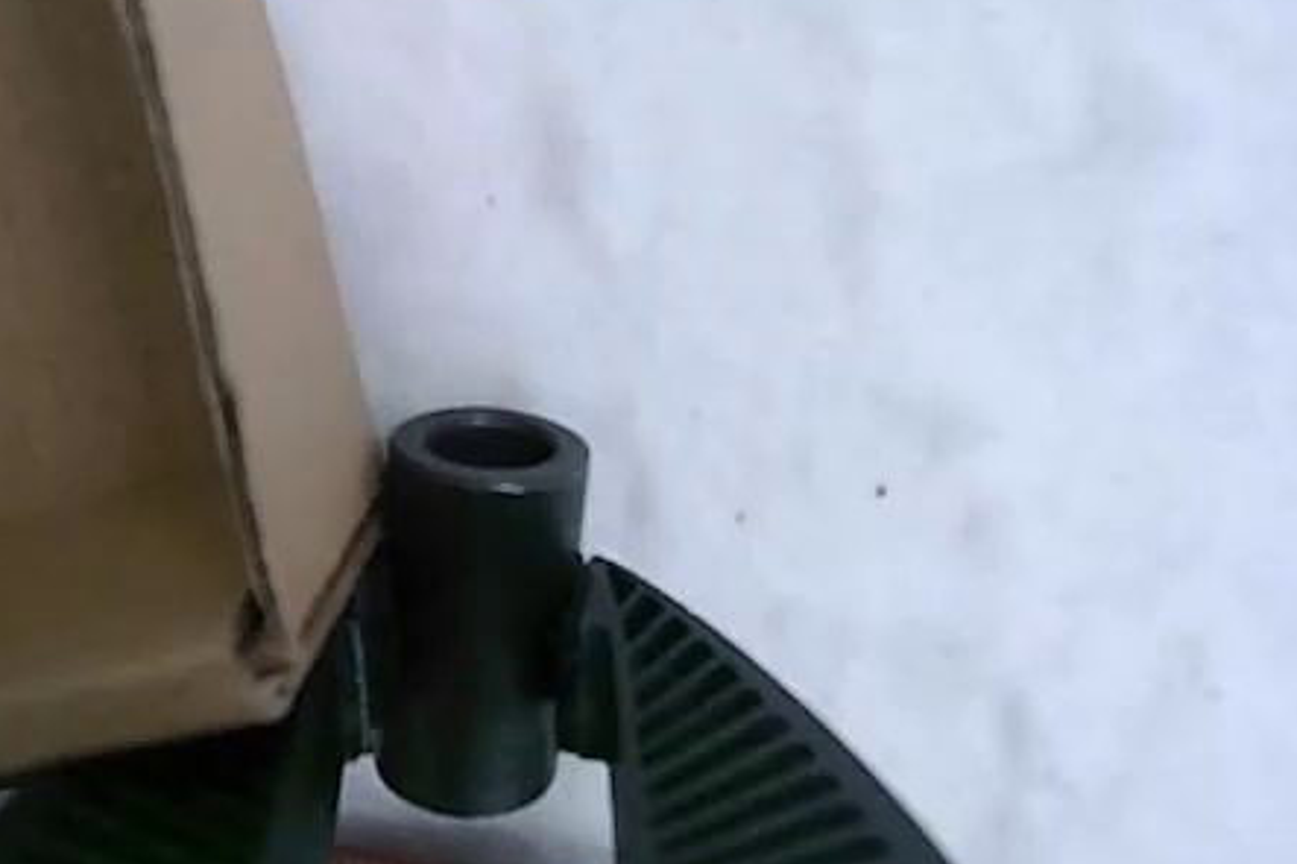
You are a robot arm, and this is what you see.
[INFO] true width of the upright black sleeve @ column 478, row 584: 1.9 cm
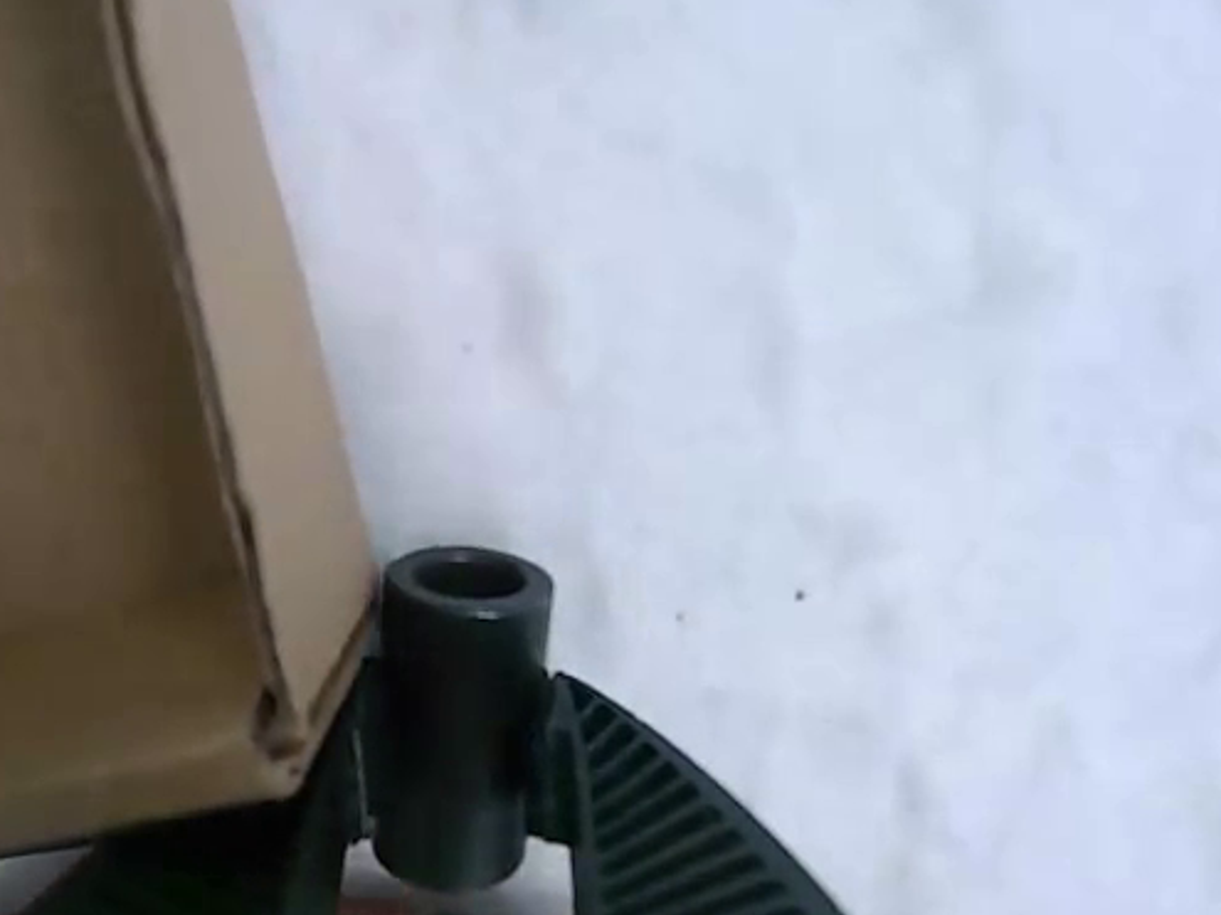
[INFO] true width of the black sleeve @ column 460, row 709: 1.9 cm
